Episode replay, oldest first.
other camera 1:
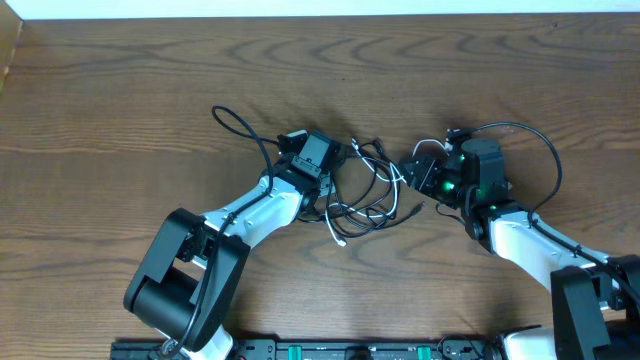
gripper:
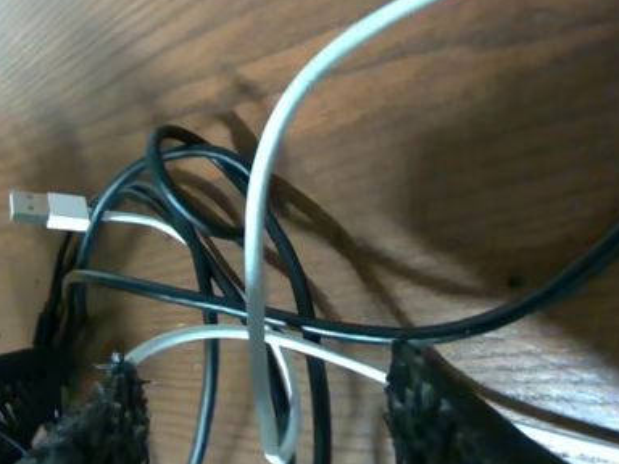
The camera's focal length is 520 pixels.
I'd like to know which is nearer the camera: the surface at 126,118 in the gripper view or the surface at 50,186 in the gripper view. the surface at 126,118 in the gripper view
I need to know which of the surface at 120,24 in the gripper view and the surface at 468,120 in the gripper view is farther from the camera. the surface at 120,24 in the gripper view
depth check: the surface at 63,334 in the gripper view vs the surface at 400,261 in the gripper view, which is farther the surface at 63,334 in the gripper view
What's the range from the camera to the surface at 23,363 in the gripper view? 8.9 inches
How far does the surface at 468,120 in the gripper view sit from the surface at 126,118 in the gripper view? 6.1 inches
